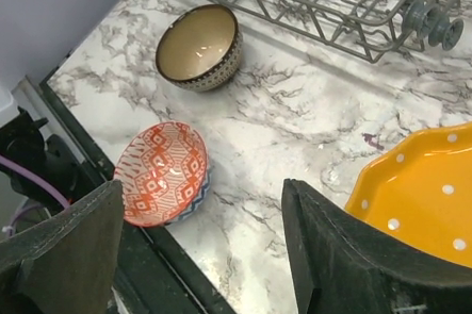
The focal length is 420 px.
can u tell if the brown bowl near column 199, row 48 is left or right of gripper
left
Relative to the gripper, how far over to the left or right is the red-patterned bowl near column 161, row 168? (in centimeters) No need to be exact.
left by 6 centimeters
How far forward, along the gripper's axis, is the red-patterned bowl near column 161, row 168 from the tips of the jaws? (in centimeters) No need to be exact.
21 centimeters
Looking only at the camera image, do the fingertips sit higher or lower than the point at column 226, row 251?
higher
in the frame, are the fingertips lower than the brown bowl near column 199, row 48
yes
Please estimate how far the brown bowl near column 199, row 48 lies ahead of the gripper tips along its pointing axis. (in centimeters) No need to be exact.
36 centimeters
